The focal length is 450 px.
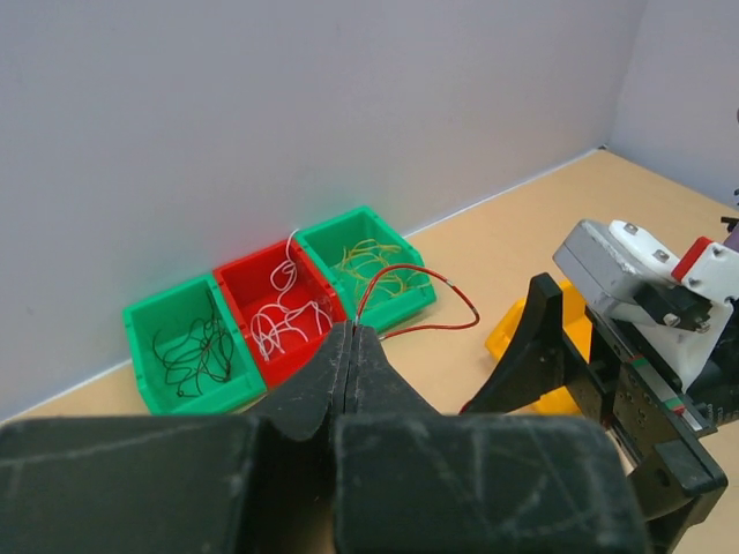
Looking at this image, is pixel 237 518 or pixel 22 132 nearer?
pixel 237 518

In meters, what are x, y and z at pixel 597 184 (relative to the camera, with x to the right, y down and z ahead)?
(0.392, -0.173, 0.782)

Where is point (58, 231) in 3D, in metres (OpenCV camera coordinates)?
(-0.338, -0.056, 0.480)

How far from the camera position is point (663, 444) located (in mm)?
187

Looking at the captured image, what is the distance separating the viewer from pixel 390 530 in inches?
1.14

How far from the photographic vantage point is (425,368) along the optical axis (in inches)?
21.69

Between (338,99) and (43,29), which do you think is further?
(338,99)

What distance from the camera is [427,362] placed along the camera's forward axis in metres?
0.556

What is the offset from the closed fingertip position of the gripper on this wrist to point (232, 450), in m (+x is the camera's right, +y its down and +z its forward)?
(-0.005, -0.003, -0.115)

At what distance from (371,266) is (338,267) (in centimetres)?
5.4

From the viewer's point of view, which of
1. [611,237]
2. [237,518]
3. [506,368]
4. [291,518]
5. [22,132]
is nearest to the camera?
[237,518]

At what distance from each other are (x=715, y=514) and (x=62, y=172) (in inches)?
27.65

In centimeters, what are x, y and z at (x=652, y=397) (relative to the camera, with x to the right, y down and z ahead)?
(12.5, 5.1, 20.0)

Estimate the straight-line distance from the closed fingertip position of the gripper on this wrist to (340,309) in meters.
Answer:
0.400

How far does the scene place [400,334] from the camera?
59.3cm

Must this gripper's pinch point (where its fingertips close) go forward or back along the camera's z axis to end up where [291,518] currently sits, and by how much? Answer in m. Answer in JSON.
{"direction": "back", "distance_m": 0.095}

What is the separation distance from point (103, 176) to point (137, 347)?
7.65 inches

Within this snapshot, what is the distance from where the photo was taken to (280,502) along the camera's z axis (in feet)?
0.162

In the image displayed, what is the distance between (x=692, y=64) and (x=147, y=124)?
78.2 cm

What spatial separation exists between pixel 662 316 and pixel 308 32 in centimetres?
46.3

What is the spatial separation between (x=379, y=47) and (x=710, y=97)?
53.3cm

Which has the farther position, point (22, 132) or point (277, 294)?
point (277, 294)

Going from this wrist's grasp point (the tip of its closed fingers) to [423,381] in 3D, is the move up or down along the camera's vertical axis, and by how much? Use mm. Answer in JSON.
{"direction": "down", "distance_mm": 101}

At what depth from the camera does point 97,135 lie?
44.8cm

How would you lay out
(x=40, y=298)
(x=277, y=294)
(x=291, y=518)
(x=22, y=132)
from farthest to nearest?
(x=277, y=294), (x=40, y=298), (x=22, y=132), (x=291, y=518)

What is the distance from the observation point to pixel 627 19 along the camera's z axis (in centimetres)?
71.2

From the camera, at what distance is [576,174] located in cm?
80.9
